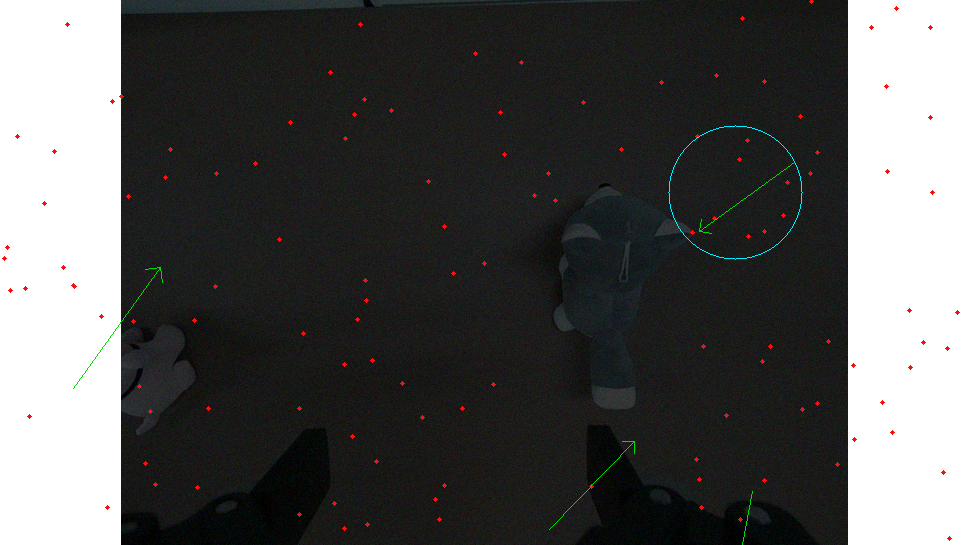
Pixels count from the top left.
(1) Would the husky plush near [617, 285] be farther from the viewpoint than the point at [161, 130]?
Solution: No.
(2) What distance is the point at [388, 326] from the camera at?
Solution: 628 millimetres.
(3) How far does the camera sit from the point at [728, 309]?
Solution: 633 millimetres.
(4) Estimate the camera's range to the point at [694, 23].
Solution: 611 millimetres.
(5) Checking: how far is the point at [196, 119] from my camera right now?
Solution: 608 millimetres.
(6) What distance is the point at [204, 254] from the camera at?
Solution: 618 millimetres.
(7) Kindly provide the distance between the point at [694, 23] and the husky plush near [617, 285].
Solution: 407 millimetres.
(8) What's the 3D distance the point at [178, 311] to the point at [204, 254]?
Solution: 90 millimetres.
